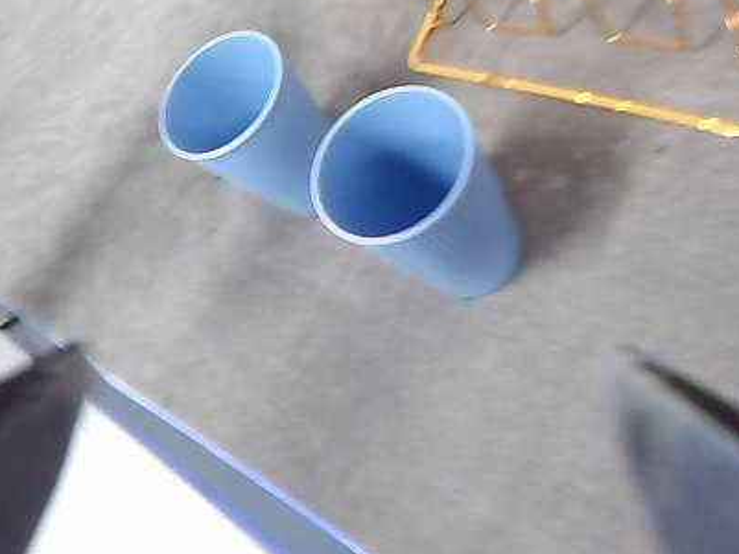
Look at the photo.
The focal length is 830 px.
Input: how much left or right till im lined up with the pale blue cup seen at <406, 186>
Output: 2.4 centimeters to the right, roughly.
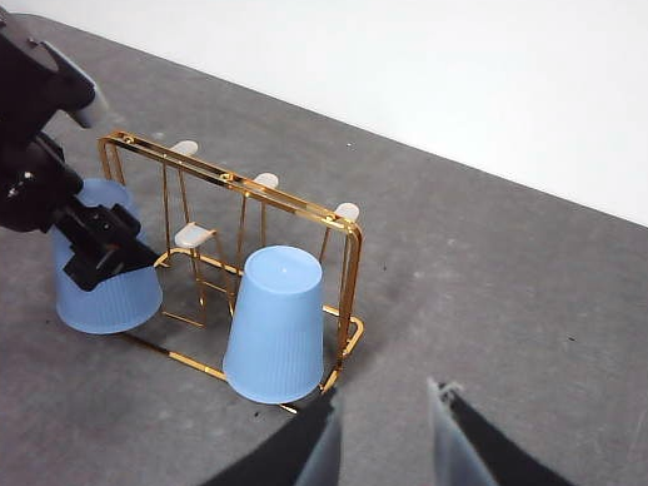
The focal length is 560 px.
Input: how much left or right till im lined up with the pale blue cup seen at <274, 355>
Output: 8.9 centimeters to the left, roughly.
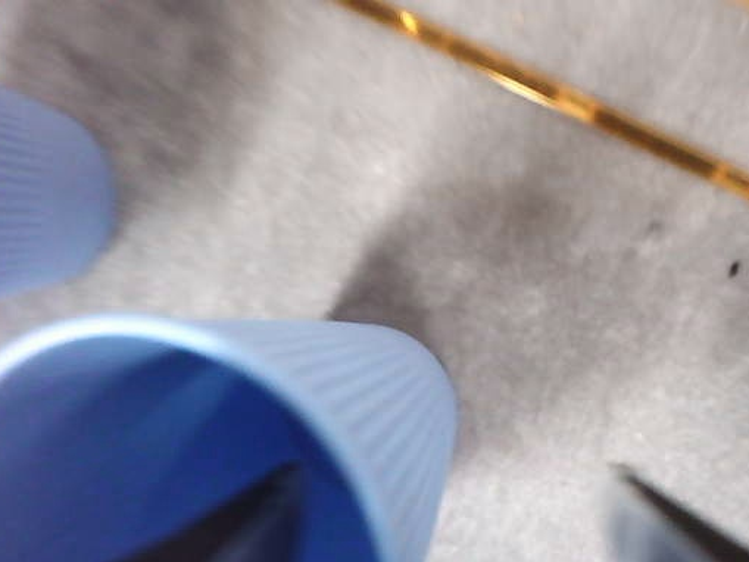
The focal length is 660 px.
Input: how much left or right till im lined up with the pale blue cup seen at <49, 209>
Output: 11.2 centimeters to the left, roughly.
